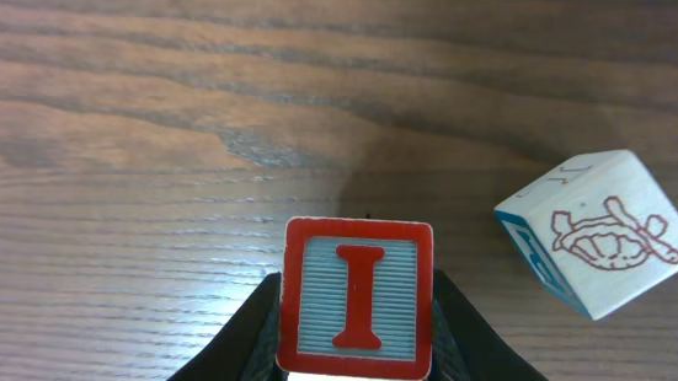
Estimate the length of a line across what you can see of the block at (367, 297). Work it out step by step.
Real size: about 2.9 cm
Edges: (282, 292), (431, 302)
Size in the image = sqrt((431 - 282)^2 + (302 - 292)^2) = 149 px
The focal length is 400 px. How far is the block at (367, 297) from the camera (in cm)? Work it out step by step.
Distance from the camera = focal length * real size / size in the image = 400 * 2.9 / 149 = 7.8 cm
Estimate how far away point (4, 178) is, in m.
0.139
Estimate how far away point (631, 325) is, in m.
0.119
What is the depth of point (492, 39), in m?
0.127
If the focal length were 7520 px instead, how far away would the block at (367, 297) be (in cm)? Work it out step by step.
Distance from the camera = focal length * real size / size in the image = 7520 * 2.9 / 149 = 146.4 cm
